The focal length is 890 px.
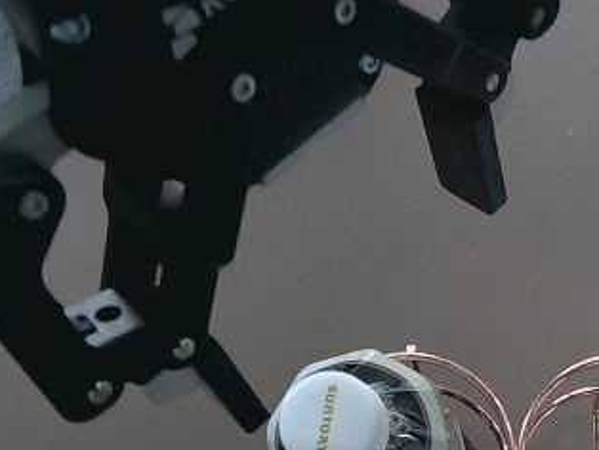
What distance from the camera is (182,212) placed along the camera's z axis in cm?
17.3

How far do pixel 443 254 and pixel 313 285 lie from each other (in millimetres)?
76

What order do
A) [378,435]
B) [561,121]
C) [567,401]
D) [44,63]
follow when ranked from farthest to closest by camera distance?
[561,121] → [567,401] → [378,435] → [44,63]

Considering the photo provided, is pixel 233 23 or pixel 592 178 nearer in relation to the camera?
pixel 233 23

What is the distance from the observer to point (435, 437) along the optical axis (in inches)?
11.26

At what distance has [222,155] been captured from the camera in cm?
17.0

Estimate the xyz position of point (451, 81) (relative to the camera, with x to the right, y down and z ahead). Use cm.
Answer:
(3.4, -3.2, 19.8)

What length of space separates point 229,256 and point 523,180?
1.187 ft

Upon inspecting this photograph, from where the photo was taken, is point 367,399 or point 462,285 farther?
point 462,285

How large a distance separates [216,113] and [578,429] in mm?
350

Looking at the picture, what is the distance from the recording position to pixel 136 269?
18.2cm

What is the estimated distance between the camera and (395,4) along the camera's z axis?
18.1cm

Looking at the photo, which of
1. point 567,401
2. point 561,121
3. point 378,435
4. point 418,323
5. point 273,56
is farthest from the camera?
point 561,121

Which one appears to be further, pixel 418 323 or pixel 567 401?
pixel 418 323

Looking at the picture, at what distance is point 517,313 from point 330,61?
0.334m

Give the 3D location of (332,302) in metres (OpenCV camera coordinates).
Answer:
(0.019, 0.043, 0.500)

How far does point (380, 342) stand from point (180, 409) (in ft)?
0.376

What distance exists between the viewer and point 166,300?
18.2cm

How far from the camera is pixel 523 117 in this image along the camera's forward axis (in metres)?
0.529

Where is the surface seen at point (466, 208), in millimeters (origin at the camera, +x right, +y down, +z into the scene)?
(97, -10, 511)

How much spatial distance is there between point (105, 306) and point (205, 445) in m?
0.311

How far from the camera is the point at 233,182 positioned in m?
0.174

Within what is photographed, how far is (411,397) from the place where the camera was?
29.0 centimetres
